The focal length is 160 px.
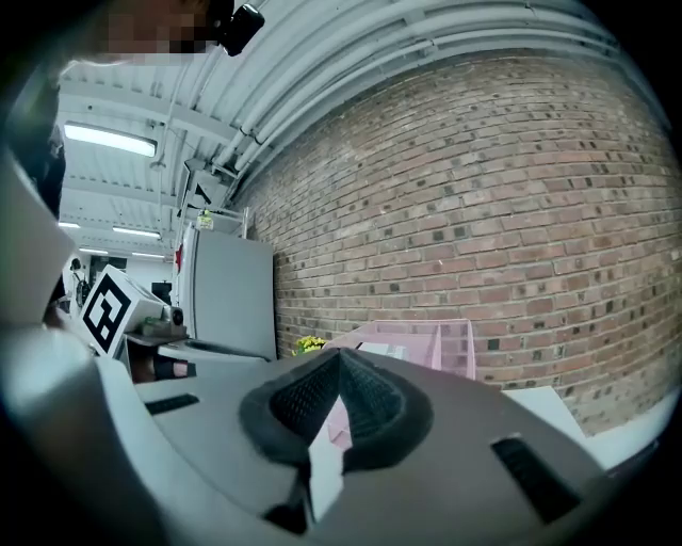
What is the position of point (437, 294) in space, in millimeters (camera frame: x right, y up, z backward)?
(350, -88, -536)

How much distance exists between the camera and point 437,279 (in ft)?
1.770

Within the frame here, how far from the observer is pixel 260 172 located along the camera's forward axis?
1.523 metres

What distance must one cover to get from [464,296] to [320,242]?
0.727 m

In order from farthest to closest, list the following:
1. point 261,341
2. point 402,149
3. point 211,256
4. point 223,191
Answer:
point 223,191 > point 261,341 > point 211,256 > point 402,149

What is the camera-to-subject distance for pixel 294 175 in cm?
110.2

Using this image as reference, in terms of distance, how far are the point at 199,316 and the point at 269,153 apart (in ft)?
5.599

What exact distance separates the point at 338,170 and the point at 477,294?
3.012 feet

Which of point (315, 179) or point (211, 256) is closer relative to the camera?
point (211, 256)

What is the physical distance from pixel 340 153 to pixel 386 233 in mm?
614

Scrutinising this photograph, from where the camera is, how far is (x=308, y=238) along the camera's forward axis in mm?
949

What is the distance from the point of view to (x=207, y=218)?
821 mm

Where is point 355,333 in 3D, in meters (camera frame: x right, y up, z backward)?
(0.040, -0.184, -0.455)

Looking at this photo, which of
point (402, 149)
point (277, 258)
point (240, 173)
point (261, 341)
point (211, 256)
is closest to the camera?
point (402, 149)

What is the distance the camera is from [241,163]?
131.2 centimetres

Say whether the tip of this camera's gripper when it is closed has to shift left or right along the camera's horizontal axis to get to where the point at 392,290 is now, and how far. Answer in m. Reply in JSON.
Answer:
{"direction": "right", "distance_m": 0.215}

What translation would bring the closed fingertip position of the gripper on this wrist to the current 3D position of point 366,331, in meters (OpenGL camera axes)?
(0.088, -0.148, -0.409)

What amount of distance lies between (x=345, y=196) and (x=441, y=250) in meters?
0.540

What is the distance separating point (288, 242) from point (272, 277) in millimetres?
263

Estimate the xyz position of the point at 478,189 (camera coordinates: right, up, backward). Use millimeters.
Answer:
(509, 302, -451)

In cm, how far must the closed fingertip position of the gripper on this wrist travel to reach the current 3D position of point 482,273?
59.6

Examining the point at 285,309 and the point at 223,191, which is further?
the point at 223,191

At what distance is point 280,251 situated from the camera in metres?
1.113

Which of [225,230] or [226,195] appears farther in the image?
[226,195]

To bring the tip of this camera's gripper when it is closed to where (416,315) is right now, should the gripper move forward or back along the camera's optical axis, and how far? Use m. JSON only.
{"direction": "forward", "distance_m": 0.469}

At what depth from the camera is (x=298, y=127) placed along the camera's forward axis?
3.725ft

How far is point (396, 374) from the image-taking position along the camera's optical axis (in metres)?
0.067
